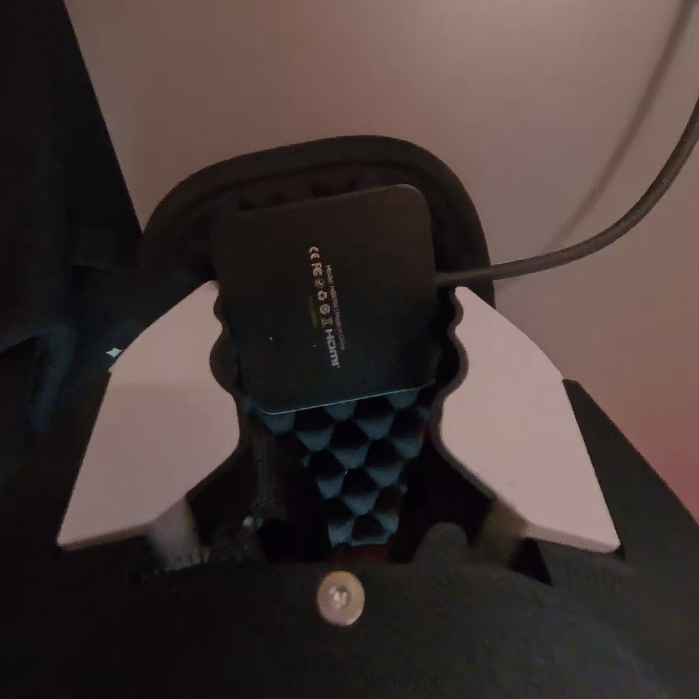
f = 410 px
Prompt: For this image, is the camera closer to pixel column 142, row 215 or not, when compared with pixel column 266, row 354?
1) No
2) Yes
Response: 1) No

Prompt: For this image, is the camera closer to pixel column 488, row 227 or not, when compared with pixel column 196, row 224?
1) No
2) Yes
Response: 1) No

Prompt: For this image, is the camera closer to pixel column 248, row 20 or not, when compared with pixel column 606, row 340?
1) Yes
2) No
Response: 1) Yes

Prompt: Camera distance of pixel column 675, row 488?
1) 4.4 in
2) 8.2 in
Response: 2) 8.2 in

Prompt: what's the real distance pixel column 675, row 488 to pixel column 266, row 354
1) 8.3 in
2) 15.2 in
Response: 1) 8.3 in

